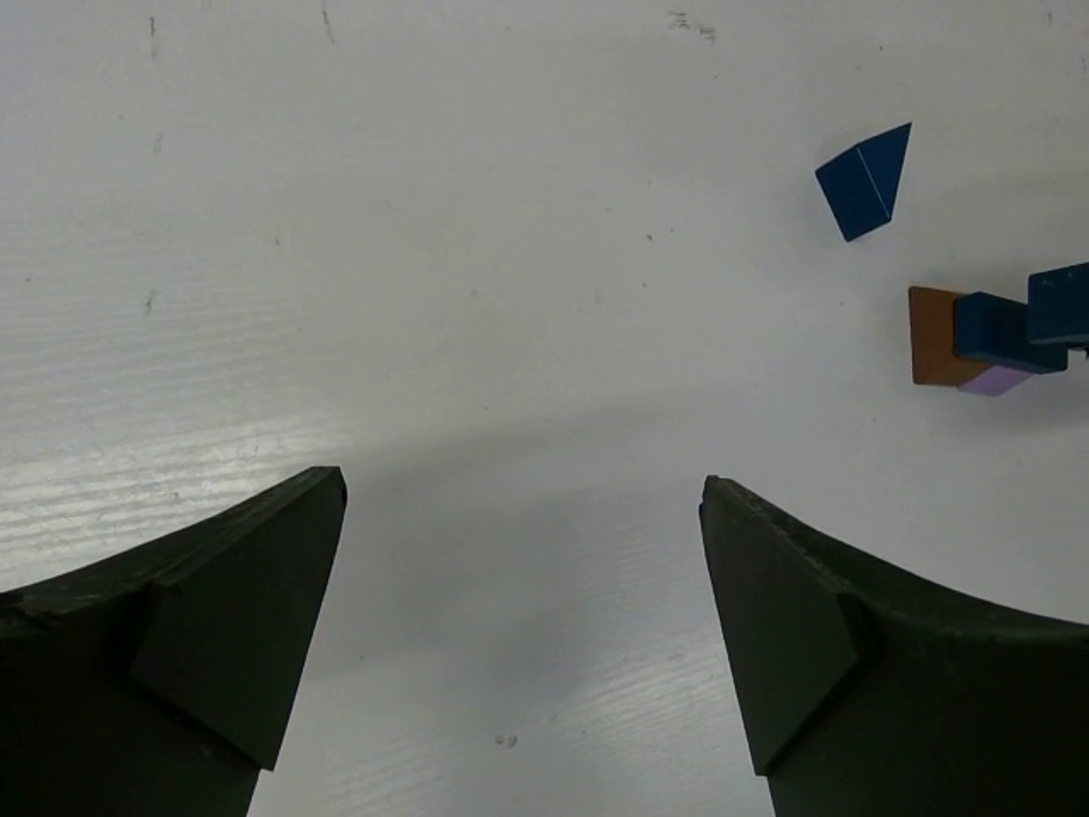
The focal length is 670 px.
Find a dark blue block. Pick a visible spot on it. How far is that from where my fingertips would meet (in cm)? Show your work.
Where the fingertips would meet: at (517, 489), depth: about 14.9 cm
Dark blue block: at (1060, 290), depth: about 28.5 cm
Forward = object depth - fingertip depth = 28.5 - 14.9 = 13.6 cm
Right of the fingertips: about 22.8 cm
Down from the fingertips: about -7.0 cm
Distance = sqrt(forward^2 + right^2 + down^2) = sqrt(13.6^2 + 22.8^2 + (-7.0)^2) = 27.5 cm
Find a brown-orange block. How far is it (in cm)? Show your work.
Pixel: (936, 366)
Edge pixels: (946, 291), (951, 385)
Apparent size = sqrt((951 - 946)^2 + (385 - 291)^2) = 94 px
Actual size: about 4.9 cm
Depth = focal length * actual size / apparent size = 670 * 4.9 / 94 = 34.9 cm
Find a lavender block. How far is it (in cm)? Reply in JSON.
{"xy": [996, 382], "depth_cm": 34.8}
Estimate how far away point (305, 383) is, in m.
0.252
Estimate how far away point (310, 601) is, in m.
0.133
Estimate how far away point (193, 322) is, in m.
0.241
